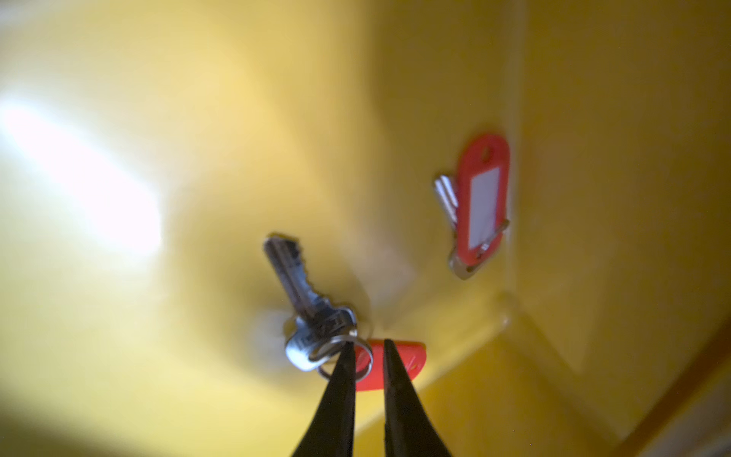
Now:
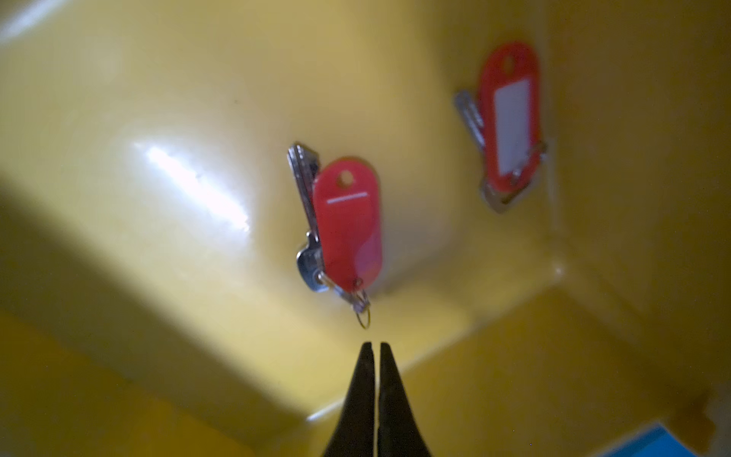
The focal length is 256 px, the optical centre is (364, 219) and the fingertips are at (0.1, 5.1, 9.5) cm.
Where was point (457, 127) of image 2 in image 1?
[433, 204]
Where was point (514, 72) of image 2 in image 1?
[489, 161]
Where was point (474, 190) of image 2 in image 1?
[444, 259]
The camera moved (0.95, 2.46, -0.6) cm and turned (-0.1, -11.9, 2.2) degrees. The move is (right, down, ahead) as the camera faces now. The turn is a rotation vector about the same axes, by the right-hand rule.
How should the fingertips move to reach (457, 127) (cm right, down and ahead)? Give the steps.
Match in image 1: (433, 204)
Lens distortion: small
With the camera's turn undone = (433, 204) rotated by (0.1, 11.9, -2.2) degrees = (494, 198)
Shift in y = 198 − 127 = 71 px
Pixels from centre = 198 − 219 = -21 px
Depth = (focal length × move down − pixels from centre × move ahead) ÷ shift = (256 × 2.46 − (-21) × (-0.6)) ÷ 71 = (629.76 − 12.6) ÷ 71 = 617.16 ÷ 71 = 8.7 cm
Right of the camera ≈ 3.2 cm
Down from the camera ≈ -2.9 cm
From the fingertips = (right, down, depth) − fingertips = (3.2, -2.9, 8.7) − (0.1, 5.1, 9.5) = (3.1, -8.0, -0.8) cm
Between the fingers? no
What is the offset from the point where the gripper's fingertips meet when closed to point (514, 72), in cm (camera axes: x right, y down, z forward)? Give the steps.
Match in image 1: (489, 161)
Lens distortion: small, but non-square pixels can throw off triangulation
Estimated depth ≈ 8.5 cm
Right of the camera ≈ 5.0 cm
Down from the camera ≈ -4.5 cm
From the fingertips = (right, down, depth) − fingertips = (5.0, -4.5, 8.5) − (0.1, 5.1, 9.5) = (4.9, -9.6, -1.0) cm
Between the fingers? no
